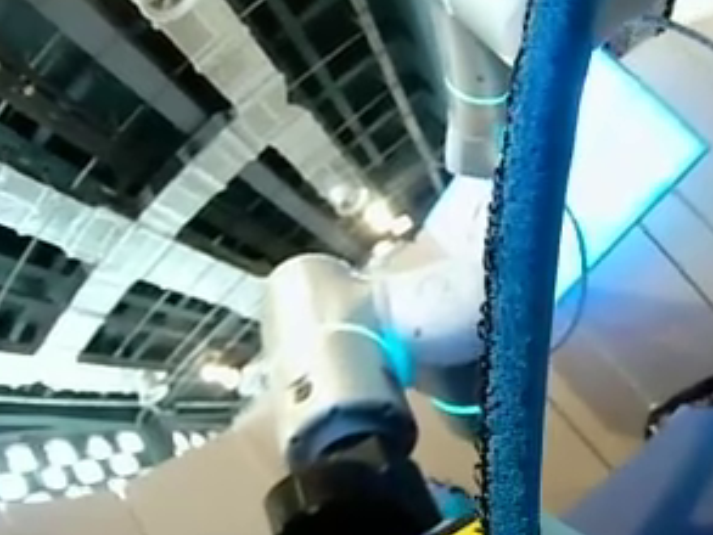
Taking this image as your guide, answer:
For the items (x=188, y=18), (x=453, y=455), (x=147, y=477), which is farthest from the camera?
(x=188, y=18)

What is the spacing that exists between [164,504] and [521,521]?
106.62 inches

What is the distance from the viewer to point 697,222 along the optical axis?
1.818 metres

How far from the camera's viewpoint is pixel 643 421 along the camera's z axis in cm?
180.4

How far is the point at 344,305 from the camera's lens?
1.288 feet

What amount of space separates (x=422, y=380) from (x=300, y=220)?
661.3 cm

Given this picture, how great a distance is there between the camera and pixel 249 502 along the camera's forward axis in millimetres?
2442

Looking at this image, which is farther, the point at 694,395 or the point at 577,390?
the point at 577,390

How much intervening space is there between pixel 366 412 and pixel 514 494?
262 mm

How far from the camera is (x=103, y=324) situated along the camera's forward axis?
21.963 ft

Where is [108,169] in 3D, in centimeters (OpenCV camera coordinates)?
(-301.0, -117.7, 553.0)

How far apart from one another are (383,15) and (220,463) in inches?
196.38

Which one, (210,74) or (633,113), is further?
(210,74)

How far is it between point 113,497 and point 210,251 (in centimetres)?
453.5

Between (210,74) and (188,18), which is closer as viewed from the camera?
(188,18)

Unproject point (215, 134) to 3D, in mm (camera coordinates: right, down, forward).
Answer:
(-1639, -1458, 5502)

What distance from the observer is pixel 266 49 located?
5.315 m

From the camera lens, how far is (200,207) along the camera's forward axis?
6.111m

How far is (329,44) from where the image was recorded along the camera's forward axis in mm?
5542

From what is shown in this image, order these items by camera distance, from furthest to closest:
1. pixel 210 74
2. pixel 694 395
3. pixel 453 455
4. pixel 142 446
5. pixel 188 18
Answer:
pixel 142 446, pixel 210 74, pixel 188 18, pixel 453 455, pixel 694 395

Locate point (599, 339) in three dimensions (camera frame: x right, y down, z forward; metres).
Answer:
(0.999, 0.294, 1.943)

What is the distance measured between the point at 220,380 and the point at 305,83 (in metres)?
4.031

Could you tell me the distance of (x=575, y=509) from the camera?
2.526 feet
